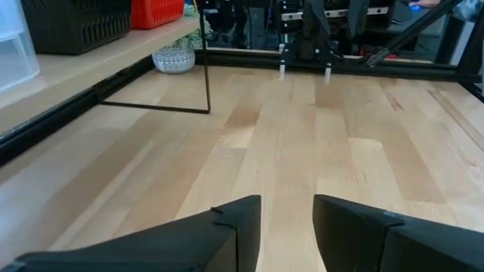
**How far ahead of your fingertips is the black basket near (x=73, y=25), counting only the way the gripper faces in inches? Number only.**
5.1

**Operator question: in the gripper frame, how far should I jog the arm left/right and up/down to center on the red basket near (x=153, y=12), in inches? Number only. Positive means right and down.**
(-5.1, -4.0)

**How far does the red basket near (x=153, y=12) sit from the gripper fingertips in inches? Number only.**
11.5

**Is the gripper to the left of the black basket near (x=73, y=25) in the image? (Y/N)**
N

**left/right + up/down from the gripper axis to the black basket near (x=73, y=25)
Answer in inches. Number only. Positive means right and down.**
(-5.9, -3.1)

